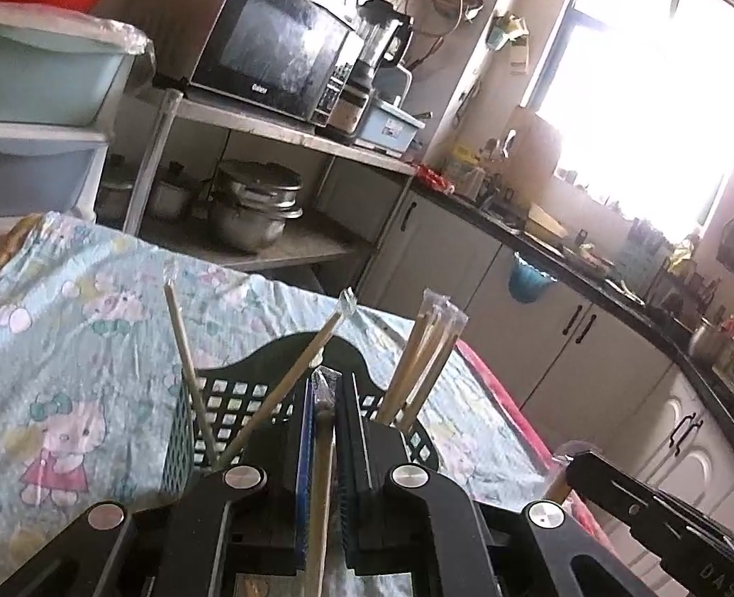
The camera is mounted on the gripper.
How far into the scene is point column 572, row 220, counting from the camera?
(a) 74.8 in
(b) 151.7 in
a
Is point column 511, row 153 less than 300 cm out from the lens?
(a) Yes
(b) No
a
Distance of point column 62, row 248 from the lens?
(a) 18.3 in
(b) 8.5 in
a
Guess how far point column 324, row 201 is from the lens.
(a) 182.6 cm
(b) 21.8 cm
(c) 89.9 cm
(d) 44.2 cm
a
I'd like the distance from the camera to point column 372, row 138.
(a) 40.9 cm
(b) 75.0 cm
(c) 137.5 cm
c
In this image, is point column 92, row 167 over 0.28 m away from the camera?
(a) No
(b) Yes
b
